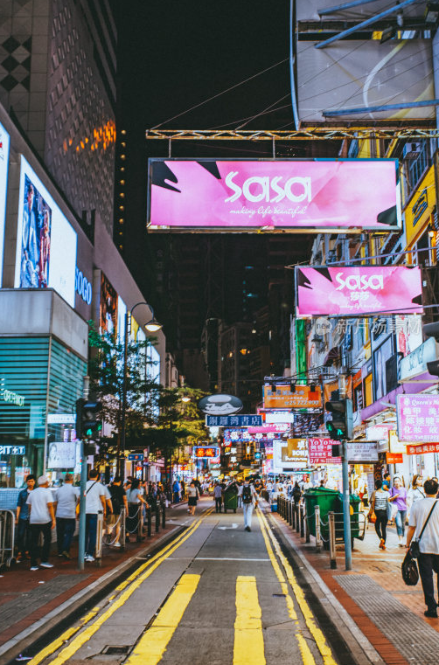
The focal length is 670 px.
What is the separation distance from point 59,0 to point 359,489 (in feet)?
105

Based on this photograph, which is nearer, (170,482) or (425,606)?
(425,606)

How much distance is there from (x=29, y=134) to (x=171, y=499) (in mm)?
27884

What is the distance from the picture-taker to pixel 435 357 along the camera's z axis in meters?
14.1

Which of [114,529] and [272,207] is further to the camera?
[114,529]

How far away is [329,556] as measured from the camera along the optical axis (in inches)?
636

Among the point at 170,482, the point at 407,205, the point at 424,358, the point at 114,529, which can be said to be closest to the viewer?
the point at 424,358

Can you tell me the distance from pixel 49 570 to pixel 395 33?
45.7 feet

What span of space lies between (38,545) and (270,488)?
5609 centimetres

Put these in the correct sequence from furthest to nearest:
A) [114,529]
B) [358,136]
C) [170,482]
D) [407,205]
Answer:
[170,482]
[407,205]
[114,529]
[358,136]

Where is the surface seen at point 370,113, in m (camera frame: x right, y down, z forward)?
(3.00, -4.37, 13.32)

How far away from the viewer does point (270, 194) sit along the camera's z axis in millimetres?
10883

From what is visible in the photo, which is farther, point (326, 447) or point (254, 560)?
point (326, 447)

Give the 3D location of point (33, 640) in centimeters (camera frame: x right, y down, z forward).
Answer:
(-213, 353, 773)

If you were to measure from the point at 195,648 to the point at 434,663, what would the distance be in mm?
2600

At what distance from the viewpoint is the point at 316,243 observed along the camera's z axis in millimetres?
64894

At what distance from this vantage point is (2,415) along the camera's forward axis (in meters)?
17.7

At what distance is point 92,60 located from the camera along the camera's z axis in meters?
48.0

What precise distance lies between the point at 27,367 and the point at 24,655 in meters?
11.6

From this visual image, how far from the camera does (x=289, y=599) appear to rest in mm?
10790

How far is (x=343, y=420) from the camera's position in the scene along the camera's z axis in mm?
14286

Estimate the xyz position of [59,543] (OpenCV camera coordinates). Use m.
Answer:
(-3.66, 4.82, 15.35)

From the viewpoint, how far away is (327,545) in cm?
1783
